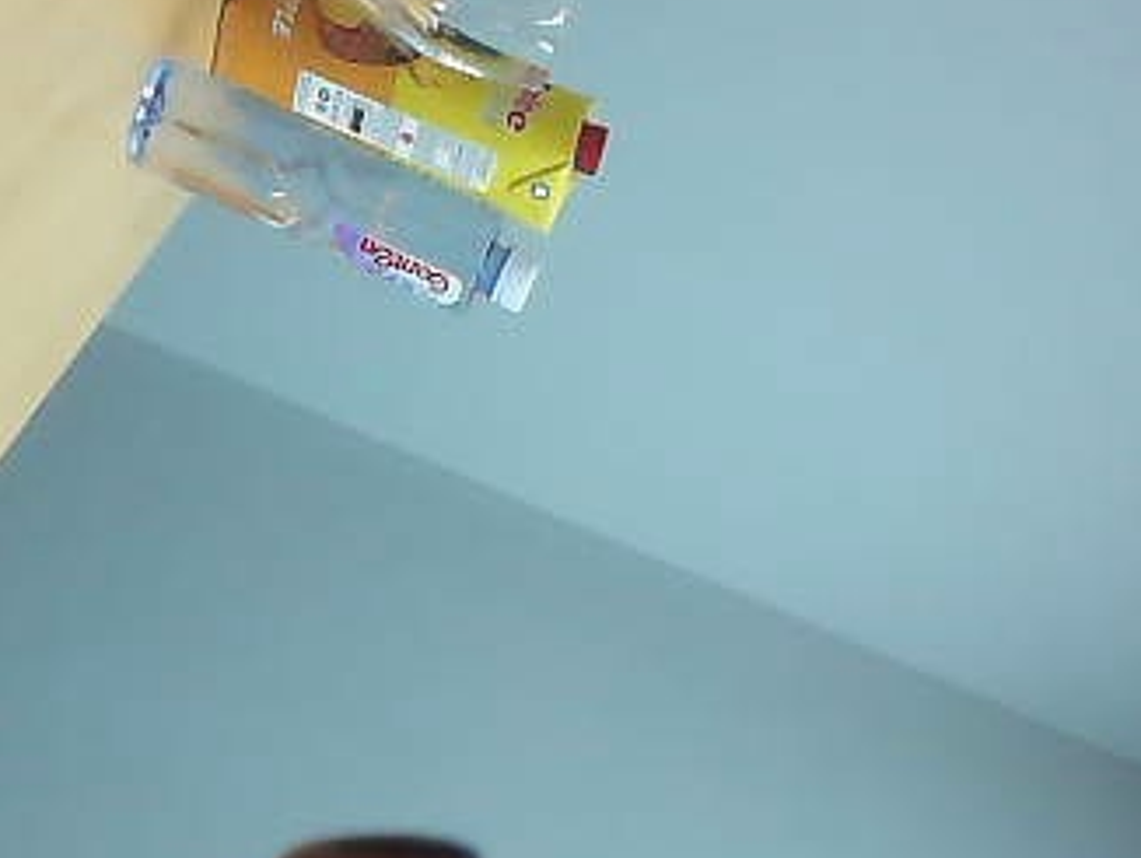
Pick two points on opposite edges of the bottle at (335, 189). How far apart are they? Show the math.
Real size ≈ 6.0 cm
Edge pixels: (312, 240), (357, 145)
Size in the image = √((357 - 312)² + (240 - 145)²) = 105 px
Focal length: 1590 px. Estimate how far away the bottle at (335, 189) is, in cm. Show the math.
Distance from the camera = focal length · real size / size in the image = 1590 · 6.0 / 105 = 90.9 cm
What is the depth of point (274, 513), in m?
2.539
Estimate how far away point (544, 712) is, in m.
2.484
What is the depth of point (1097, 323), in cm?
223.7
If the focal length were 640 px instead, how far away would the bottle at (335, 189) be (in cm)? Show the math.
Distance from the camera = focal length · real size / size in the image = 640 · 6.0 / 105 = 36.6 cm
